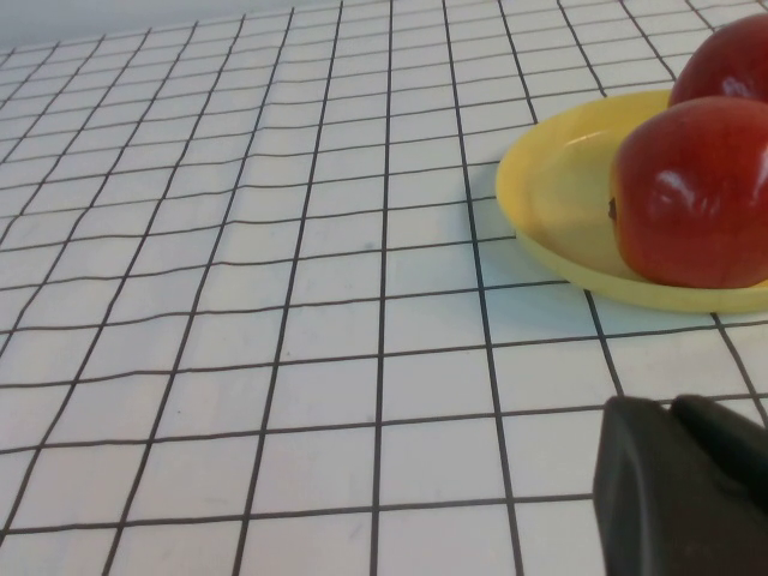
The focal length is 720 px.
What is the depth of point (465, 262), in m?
0.36
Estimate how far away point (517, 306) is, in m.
0.33
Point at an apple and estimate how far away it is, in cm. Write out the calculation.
Location: (696, 193)
Edge pixels: (688, 100), (688, 287)
Apparent span = 287 - 100 = 187 px
Physical span: about 7.4 cm
Distance = focal length * physical span / apparent span = 720 * 7.4 / 187 = 28.5 cm
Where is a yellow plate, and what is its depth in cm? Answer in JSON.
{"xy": [546, 193], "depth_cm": 39.6}
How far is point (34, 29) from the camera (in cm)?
77.1
